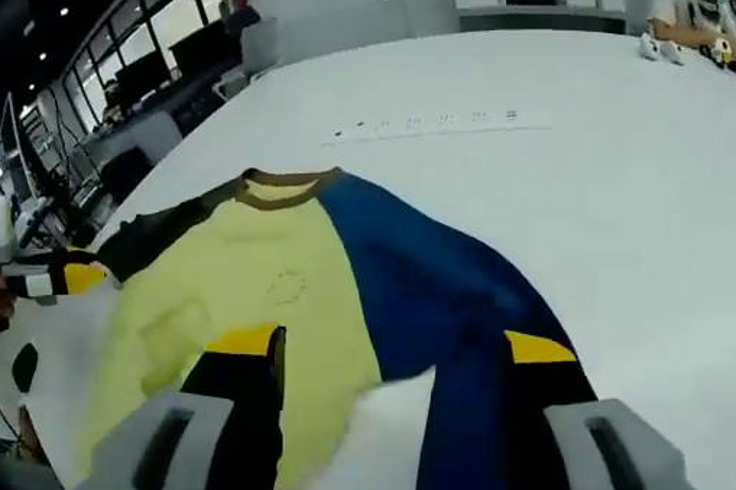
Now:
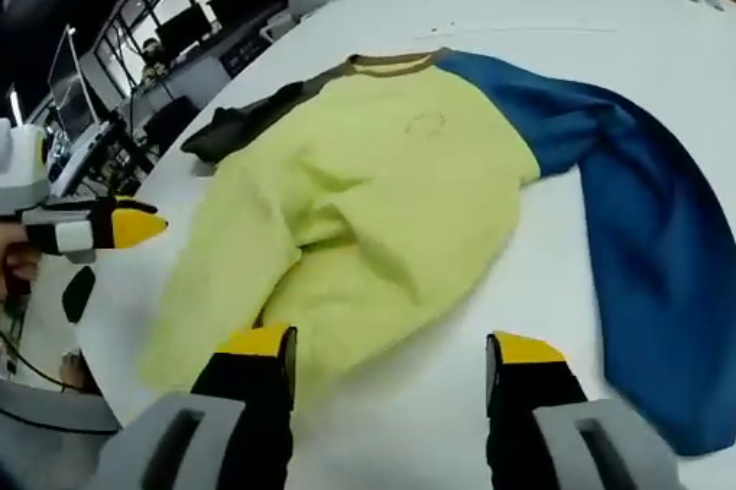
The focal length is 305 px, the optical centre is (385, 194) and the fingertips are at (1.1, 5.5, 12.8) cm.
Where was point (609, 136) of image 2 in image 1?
[479, 332]
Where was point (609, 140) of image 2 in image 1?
[478, 338]
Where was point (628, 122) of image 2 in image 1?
[508, 312]
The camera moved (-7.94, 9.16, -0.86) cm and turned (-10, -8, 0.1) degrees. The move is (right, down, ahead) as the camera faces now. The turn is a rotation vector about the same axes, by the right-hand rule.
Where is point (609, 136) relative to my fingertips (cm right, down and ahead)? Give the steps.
Same point in image 1: (479, 332)
Lens distortion: too large to triangulate
Depth by eye ≈ 16.5 cm
Right of the camera ≈ 15.3 cm
Down from the camera ≈ -4.0 cm
Offset = (right, down, depth) - fingertips = (15.3, -4.0, 16.5) - (1.1, 5.5, 12.8) = (14.2, -9.5, 3.7) cm
Would closing now pinch that exact spot? no
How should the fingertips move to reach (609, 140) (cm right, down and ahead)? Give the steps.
Same point in image 1: (478, 338)
Lens distortion: too large to triangulate
Depth by eye ≈ 16.5 cm
Right of the camera ≈ 15.3 cm
Down from the camera ≈ -3.7 cm
Offset = (right, down, depth) - fingertips = (15.3, -3.7, 16.5) - (1.1, 5.5, 12.8) = (14.2, -9.2, 3.7) cm
Would closing now pinch that exact spot? no
